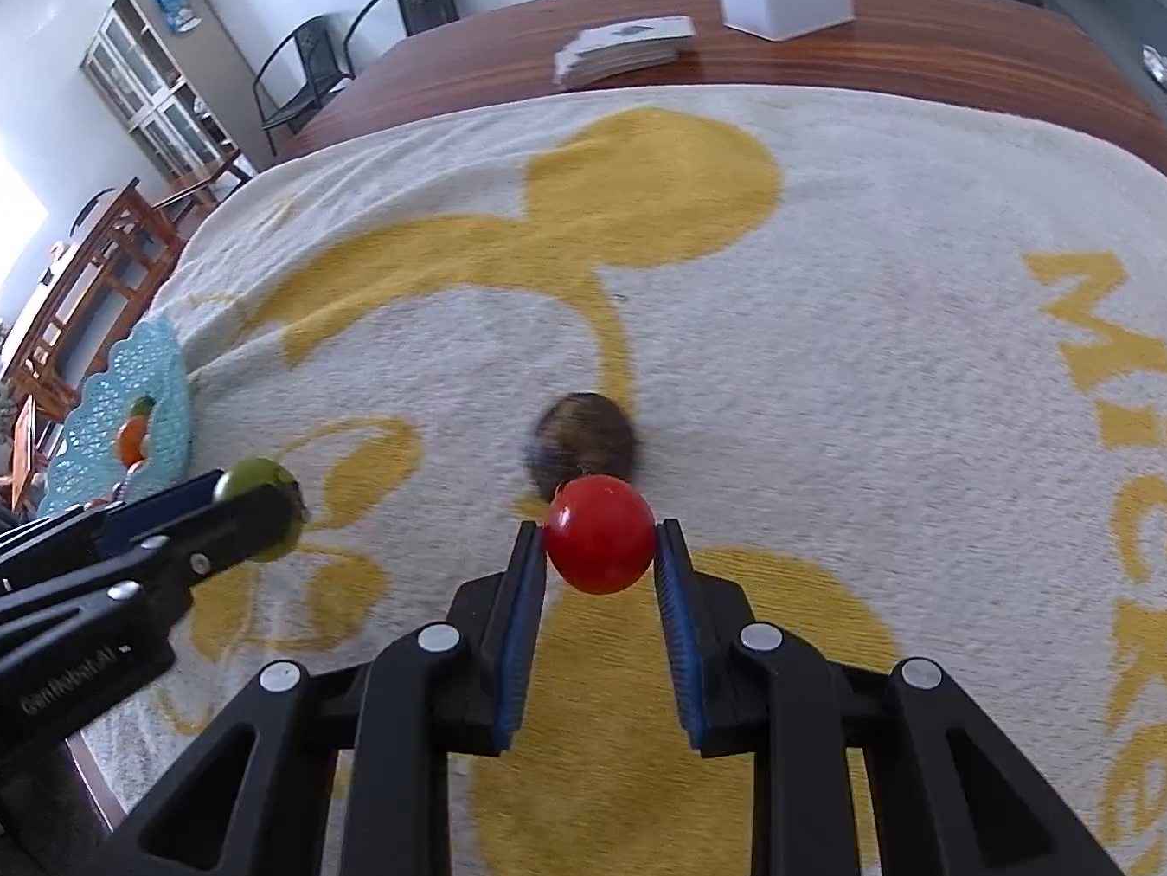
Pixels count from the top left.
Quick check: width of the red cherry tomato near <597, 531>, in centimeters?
2.4 cm

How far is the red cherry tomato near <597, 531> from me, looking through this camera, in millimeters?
113 mm

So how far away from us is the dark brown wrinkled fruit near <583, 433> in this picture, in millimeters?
173 mm

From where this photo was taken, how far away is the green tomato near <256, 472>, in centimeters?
14.6 cm

